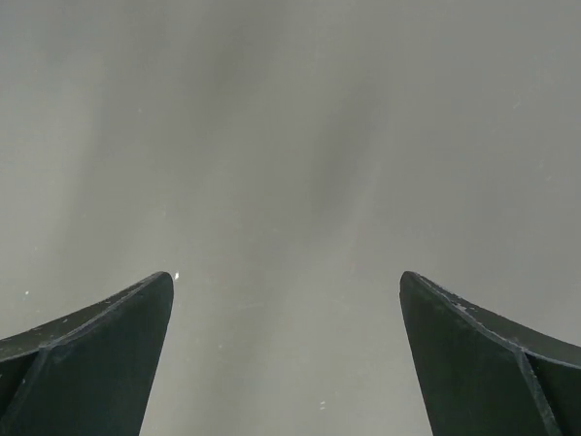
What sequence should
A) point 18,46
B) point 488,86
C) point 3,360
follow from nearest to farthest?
1. point 3,360
2. point 488,86
3. point 18,46

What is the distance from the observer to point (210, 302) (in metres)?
0.355

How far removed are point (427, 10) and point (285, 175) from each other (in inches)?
7.22

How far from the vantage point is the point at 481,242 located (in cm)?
32.7

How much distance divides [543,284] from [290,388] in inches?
9.66

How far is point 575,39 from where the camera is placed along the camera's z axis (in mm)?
310

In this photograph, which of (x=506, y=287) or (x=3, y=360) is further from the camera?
(x=506, y=287)

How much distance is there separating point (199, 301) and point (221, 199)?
3.85 inches

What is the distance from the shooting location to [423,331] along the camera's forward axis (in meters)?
0.123

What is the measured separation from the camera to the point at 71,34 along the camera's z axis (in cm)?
35.4

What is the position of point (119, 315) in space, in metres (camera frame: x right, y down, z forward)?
(-0.046, 0.026, 0.101)

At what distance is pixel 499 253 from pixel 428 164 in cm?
10.0

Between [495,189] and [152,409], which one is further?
[152,409]

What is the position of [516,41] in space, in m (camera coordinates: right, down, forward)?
(0.188, -0.147, 0.315)

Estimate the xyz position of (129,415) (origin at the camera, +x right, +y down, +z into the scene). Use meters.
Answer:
(-0.046, 0.057, 0.108)

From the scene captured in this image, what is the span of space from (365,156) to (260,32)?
143 mm

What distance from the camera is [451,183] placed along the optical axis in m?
0.327

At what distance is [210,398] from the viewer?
14.20 inches

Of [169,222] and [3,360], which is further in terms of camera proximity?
[169,222]

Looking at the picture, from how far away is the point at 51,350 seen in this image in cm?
7.3

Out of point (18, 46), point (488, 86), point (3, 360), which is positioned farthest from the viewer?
point (18, 46)

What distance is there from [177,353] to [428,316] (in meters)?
0.303

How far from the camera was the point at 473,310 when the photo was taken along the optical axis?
0.102 meters
